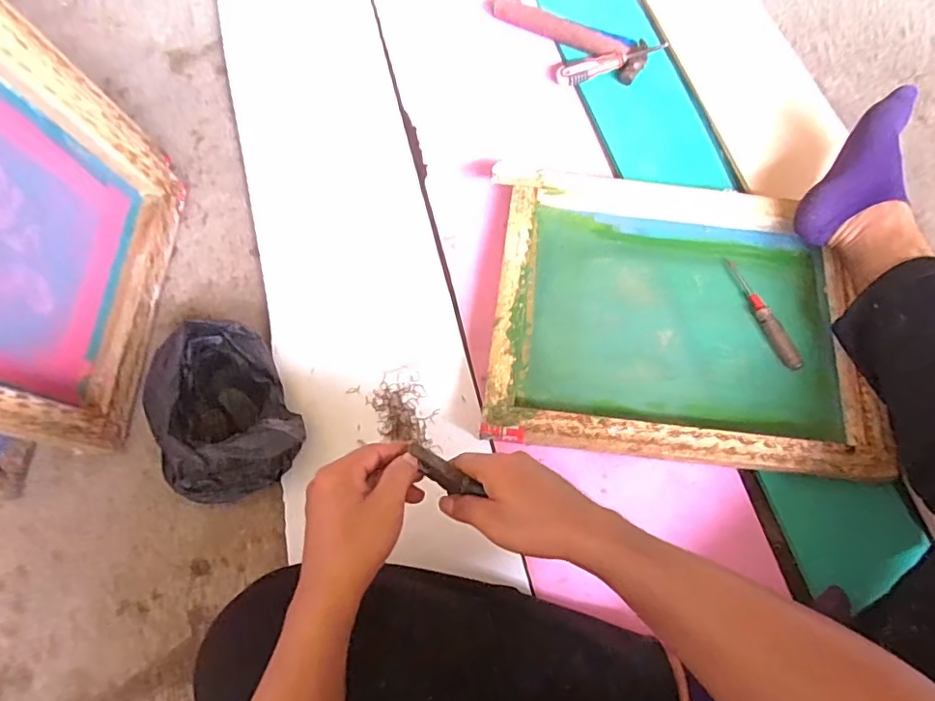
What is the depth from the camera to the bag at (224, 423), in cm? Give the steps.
Edges: (224, 320), (224, 503)
Actual span across the line of sight: about 20.5 cm
Apparent span = 503 - 320 = 183 px
Focal length: about 540 px
Distance = focal length * actual span / apparent span = 540 * 20.5 / 183 = 60.5 cm
